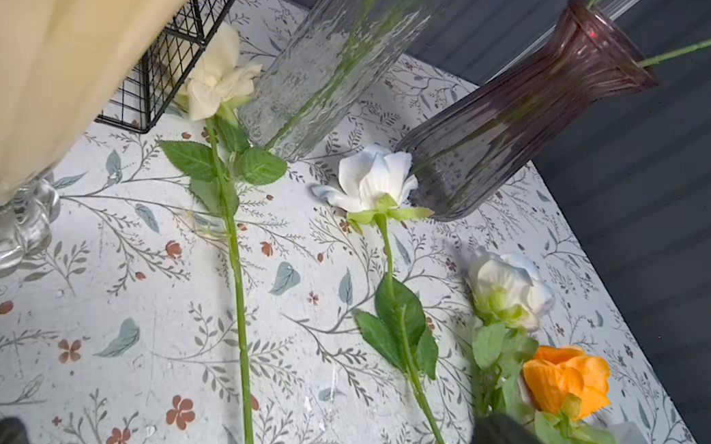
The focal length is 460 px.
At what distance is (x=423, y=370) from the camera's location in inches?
15.12

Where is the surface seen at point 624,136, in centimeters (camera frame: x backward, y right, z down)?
(-77.2, 37.8, -12.2)

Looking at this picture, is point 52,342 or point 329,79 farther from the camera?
point 329,79

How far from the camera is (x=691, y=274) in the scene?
0.71 metres

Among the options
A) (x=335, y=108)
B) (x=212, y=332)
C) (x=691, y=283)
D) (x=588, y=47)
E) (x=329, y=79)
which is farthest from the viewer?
(x=691, y=283)

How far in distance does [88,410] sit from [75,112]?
0.15 m

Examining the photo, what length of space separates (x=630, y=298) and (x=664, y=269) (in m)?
0.06

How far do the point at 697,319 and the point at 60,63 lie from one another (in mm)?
785

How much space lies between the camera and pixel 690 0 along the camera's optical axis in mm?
732

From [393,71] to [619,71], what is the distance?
29.9 centimetres

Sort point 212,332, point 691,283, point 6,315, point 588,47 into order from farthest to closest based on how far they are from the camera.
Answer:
point 691,283 > point 588,47 > point 212,332 > point 6,315

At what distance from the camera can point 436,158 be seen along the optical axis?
497 mm

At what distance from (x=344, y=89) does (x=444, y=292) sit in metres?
0.21

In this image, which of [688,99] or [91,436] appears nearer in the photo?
[91,436]

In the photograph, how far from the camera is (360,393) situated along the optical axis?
343 mm

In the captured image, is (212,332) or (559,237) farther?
(559,237)

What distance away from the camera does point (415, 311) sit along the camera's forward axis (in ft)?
1.34

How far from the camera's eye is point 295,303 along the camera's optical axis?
33.9cm

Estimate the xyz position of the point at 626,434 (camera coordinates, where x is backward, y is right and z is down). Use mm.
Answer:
(-510, 238, 179)

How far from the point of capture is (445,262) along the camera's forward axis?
498 mm

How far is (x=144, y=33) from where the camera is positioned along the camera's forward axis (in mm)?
126

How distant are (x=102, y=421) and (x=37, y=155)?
13.2cm

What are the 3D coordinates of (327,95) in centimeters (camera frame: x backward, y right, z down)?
(-35.8, -2.3, -9.4)
